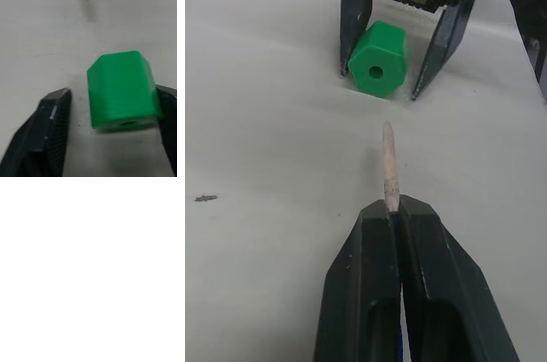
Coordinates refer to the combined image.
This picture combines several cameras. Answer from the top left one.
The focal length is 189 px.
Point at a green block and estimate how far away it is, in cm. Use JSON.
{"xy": [122, 90], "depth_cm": 8.1}
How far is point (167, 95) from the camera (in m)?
0.081
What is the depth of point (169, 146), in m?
0.079
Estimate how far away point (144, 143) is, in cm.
9.4
